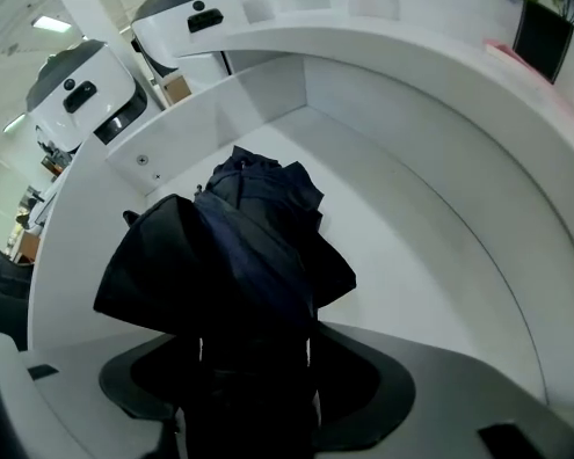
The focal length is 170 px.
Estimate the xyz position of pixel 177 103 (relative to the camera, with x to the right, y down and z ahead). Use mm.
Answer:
(-120, -149, 153)

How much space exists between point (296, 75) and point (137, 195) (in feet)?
0.91

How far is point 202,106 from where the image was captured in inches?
6.69

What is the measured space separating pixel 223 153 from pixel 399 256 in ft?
0.80

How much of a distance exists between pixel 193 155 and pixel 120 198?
112 millimetres

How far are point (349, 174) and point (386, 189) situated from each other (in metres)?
0.04

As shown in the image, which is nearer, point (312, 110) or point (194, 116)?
point (194, 116)

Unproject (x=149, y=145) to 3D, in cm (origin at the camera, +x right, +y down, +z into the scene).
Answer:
(-16.4, -10.6, 16.2)

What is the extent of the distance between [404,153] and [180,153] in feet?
0.90

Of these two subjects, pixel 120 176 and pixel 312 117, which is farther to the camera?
pixel 312 117

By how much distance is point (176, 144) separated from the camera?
18.4 centimetres

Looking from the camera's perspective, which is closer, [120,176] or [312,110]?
[120,176]

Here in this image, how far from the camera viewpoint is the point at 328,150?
20.7 centimetres

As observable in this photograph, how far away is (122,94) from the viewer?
491 millimetres

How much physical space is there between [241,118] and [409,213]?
0.23 metres

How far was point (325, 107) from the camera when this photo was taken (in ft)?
0.74

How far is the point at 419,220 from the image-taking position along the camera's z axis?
0.523ft

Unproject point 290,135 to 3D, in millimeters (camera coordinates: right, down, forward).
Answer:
(8, -128, 223)

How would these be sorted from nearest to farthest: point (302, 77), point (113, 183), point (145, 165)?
point (113, 183)
point (145, 165)
point (302, 77)

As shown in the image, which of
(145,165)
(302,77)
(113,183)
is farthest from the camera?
(302,77)

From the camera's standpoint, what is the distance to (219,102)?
0.18 metres

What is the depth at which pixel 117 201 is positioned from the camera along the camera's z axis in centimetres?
14.6

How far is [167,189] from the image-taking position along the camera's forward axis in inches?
8.21
